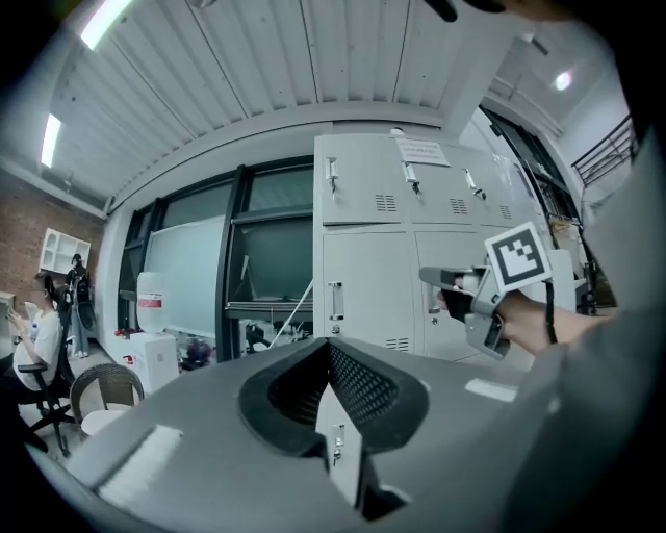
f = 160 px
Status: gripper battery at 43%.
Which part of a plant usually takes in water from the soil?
The roots

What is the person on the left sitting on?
An office chair

How far off is point (x=439, y=186) from whoever took this picture? I need it in metres.
0.484 m.

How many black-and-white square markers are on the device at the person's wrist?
One

From point (x=262, y=226), how far is the lockers at (x=369, y=280)? I need it in metres.
Best guess: 1.278 m.

Point (x=262, y=226) and the lockers at (x=369, y=280): which is further from the camera?
It would be point (x=262, y=226).

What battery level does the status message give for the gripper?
The gripper battery is at 43%.

Is point (x=454, y=281) nearer to the camera than point (x=272, y=254), or the other way round?
Point (x=454, y=281) is closer to the camera.

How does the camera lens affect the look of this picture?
The wide-angle lens bends straight lines and leaves the corners dark.

